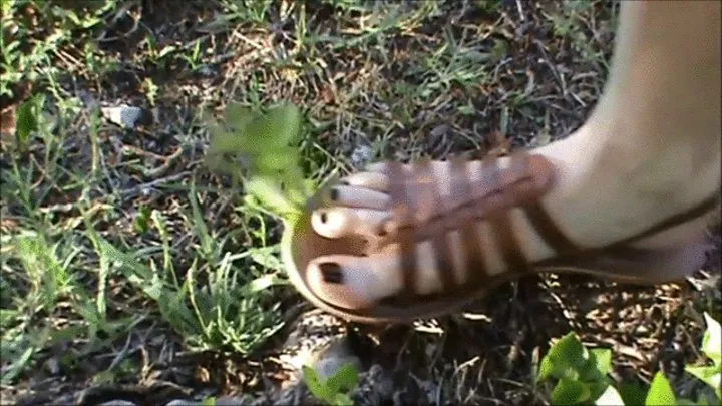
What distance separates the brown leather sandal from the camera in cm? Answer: 84.8 cm
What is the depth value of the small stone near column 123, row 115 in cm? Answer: 98.0 cm
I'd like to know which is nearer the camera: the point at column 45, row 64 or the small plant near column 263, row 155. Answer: the small plant near column 263, row 155
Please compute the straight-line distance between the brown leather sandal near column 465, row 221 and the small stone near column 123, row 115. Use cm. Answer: 25.1 cm
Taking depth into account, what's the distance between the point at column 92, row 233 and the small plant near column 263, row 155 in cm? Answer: 12.6 cm
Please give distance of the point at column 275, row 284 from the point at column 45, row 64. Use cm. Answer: 21.3 cm
